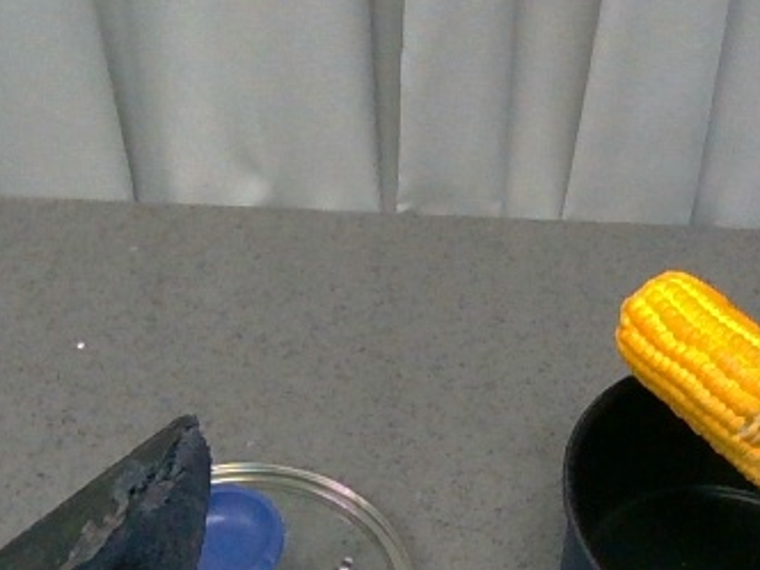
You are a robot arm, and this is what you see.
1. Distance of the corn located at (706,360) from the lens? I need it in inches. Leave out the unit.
13.6
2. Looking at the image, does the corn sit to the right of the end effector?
Yep.
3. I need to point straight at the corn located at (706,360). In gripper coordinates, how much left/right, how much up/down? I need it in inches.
2.7 right; 5.1 down
